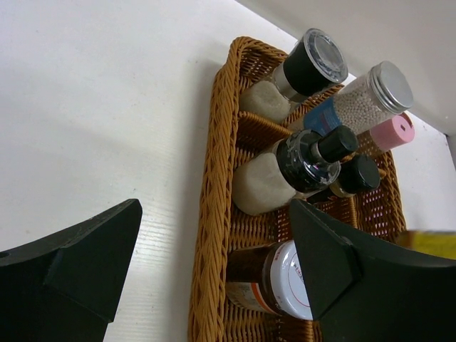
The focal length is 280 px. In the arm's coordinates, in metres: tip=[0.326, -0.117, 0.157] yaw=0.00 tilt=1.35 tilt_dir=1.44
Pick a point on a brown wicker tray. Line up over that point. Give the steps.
Brown wicker tray: at (230, 322)
Where the gripper would land: (140, 247)
Error right in the image ≈ 0.095 m
Error up in the image ≈ -0.066 m
Image right, in the arm's axes = (cos(yaw), sin(yaw)) = (cos(0.00), sin(0.00)) = (1.000, 0.000)
Image up, in the arm's axes = (-sin(yaw), cos(yaw)) = (0.000, 1.000)
Move = error right × image right + error up × image up = 0.095 × (1.000, 0.000) + (-0.066) × (0.000, 1.000) = (0.095, -0.066) m
New position = tip + move = (0.326, -0.117) + (0.095, -0.066) = (0.421, -0.183) m
Distance to move = √(0.095² + (-0.066)²) = 0.116 m
Already lined up (within 0.02 m)? 0.116 ≥ 0.02, so no
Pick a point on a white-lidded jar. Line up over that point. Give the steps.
White-lidded jar: at (379, 95)
Where the gripper would land: (140, 247)
Error right in the image ≈ 0.185 m
Error up in the image ≈ 0.145 m
Image right, in the arm's axes = (cos(yaw), sin(yaw)) = (cos(0.00), sin(0.00)) = (1.000, 0.000)
Image up, in the arm's axes = (-sin(yaw), cos(yaw)) = (0.000, 1.000)
Move = error right × image right + error up × image up = 0.185 × (1.000, 0.000) + 0.145 × (0.000, 1.000) = (0.185, 0.145) m
New position = tip + move = (0.326, -0.117) + (0.185, 0.145) = (0.511, 0.028) m
Distance to move = √(0.185² + 0.145²) = 0.235 m
Already lined up (within 0.02 m)? 0.235 ≥ 0.02, so no
